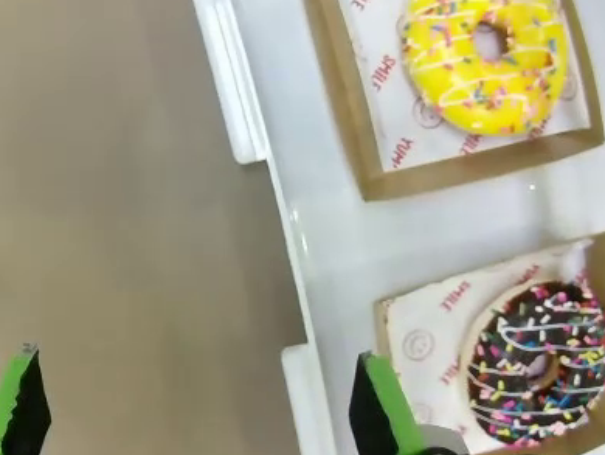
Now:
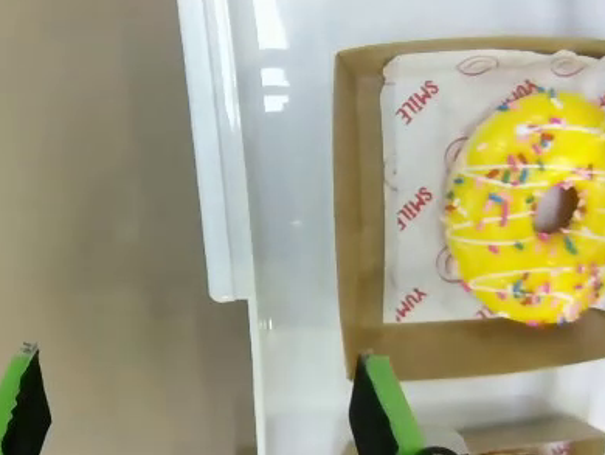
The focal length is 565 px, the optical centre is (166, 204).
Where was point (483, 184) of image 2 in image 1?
[424, 20]
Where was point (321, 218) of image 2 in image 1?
[313, 91]
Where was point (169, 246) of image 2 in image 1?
[196, 144]
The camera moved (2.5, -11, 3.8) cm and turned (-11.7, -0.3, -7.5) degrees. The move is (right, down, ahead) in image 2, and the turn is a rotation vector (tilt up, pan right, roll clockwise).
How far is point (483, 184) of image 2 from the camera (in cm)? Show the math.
In image 1: (424, 20)
Lens distortion: too large to triangulate
Estimated depth ≈ 18.2 cm
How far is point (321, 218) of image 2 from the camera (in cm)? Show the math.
In image 1: (313, 91)
Lens distortion: small
With the camera's turn undone = (313, 91) rotated by (11.7, 0.3, 7.5) degrees = (348, -13)
Parallax in y = -13 − 218 = -231 px
Pixels from centre = -13 − 204 = -217 px
Depth = (focal length × move down − pixels from centre × move ahead) ÷ parallax = (565 × (-11) − (-217) × 3.8) ÷ (-231) = (-6215 − (-824.6)) ÷ (-231) = -5390.4 ÷ (-231) = 23.3 cm
